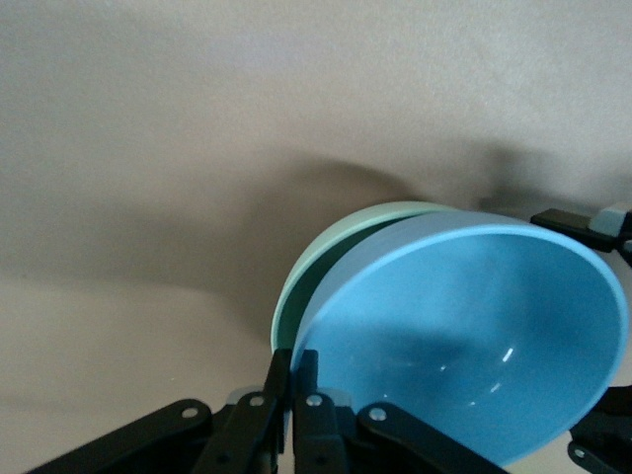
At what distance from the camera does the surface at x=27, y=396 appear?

Approximately 25.3 cm.

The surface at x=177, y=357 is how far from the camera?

Estimated at 24.9 cm.

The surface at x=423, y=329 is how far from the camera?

About 19.5 cm from the camera.

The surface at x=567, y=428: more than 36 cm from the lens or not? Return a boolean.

false

